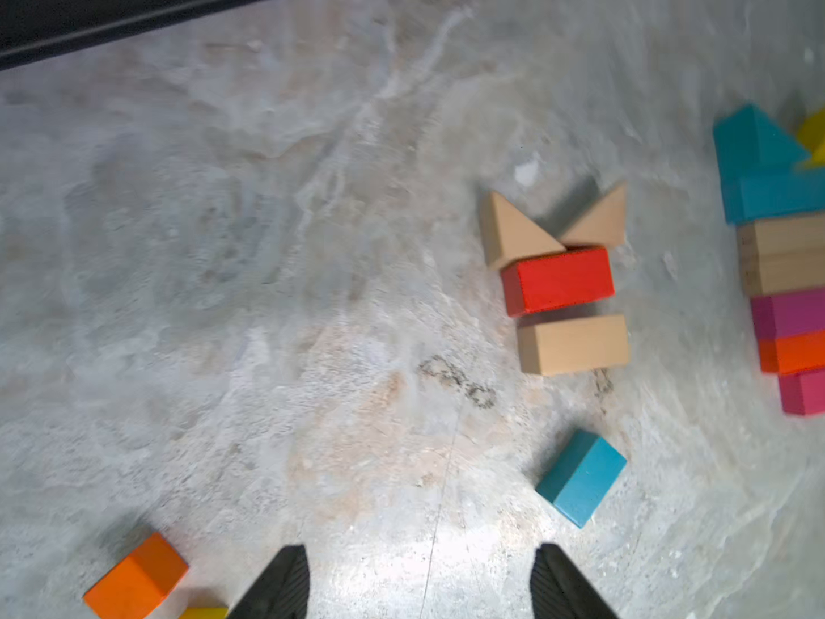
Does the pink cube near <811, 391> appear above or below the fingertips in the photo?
above
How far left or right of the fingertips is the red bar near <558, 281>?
right: 8.6 centimeters
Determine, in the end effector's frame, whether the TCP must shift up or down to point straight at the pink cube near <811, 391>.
down
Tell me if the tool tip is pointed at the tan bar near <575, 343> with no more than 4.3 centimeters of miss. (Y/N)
N
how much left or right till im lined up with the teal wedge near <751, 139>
right: 22.3 centimeters
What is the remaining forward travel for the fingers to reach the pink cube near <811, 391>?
around 16.2 centimeters
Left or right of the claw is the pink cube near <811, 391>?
right
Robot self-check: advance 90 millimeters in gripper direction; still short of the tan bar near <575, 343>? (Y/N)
Y
